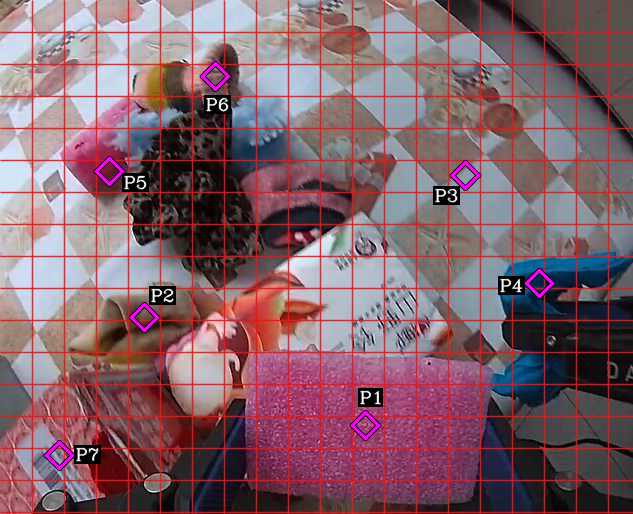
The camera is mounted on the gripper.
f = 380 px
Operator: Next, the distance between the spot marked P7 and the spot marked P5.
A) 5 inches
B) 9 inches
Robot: B)
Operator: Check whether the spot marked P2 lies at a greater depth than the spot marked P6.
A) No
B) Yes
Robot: A)
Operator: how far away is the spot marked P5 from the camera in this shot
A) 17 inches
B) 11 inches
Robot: B)
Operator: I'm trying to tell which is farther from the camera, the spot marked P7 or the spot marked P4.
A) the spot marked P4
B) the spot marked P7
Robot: A)
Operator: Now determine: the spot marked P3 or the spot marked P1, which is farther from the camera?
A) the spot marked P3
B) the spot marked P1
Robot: A)
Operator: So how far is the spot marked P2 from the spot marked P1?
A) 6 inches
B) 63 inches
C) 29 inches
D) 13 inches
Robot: A)
